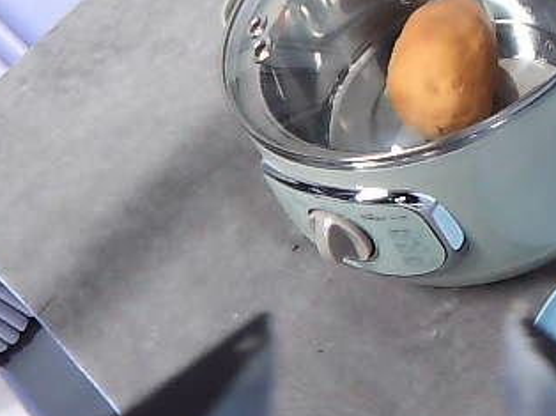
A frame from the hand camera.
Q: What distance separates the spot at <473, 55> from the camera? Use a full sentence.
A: The estimated depth of the spot at <473, 55> from the camera is 0.430 metres.
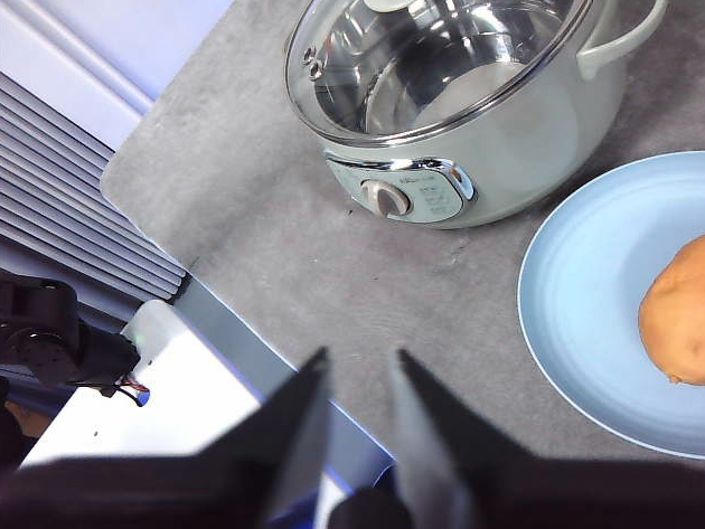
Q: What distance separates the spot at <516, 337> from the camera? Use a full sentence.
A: The estimated depth of the spot at <516, 337> from the camera is 0.369 metres.
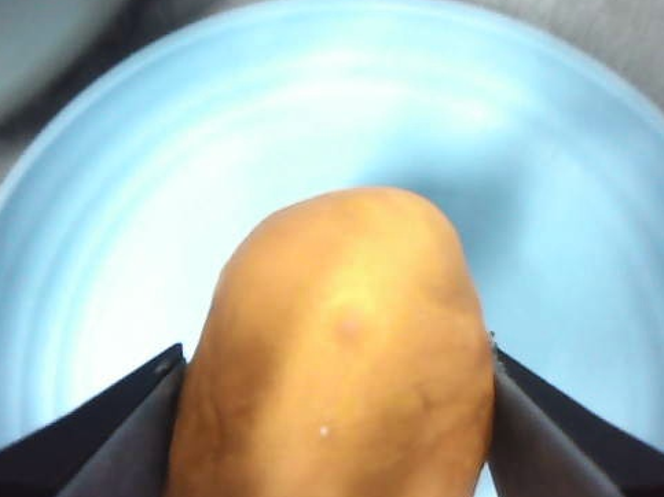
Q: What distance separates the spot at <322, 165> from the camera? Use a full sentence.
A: The estimated depth of the spot at <322, 165> from the camera is 0.171 metres.
